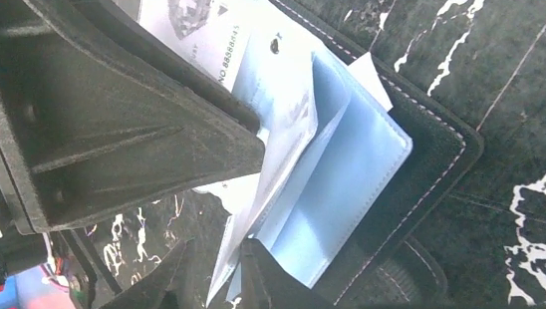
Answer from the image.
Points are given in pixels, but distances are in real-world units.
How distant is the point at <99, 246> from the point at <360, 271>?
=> 0.285 meters
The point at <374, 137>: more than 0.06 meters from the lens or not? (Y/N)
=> Y
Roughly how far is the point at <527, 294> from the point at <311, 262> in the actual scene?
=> 0.069 meters
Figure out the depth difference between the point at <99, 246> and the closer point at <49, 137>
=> 0.250 meters
